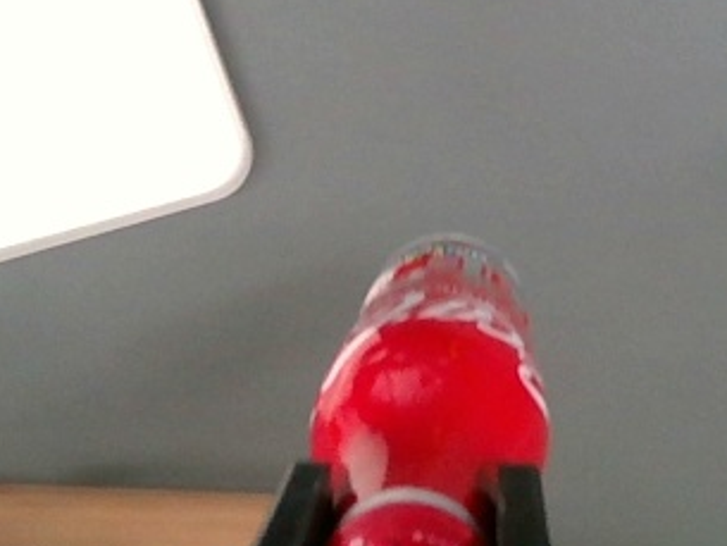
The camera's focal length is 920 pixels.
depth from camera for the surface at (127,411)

Roughly 657 millimeters.

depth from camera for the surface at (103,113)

Roughly 579 millimeters.

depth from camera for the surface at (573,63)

Roughly 547 millimeters.

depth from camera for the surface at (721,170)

Roughly 563 millimeters.

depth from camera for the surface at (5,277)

Roughly 627 millimeters.

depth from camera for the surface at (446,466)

Roughly 148 millimeters.

